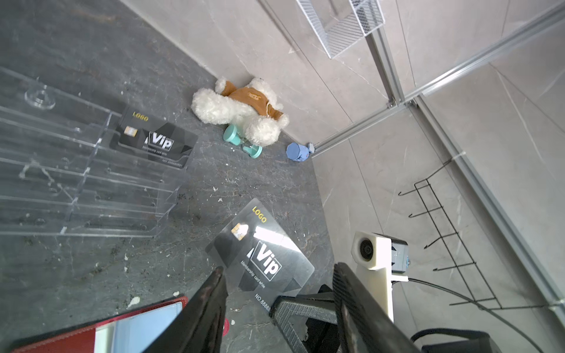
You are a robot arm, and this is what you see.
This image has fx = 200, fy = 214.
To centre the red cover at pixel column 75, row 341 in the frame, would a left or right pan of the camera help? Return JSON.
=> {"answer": "left"}
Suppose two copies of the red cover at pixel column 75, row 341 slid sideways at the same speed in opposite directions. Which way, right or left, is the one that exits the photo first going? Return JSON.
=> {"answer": "left"}
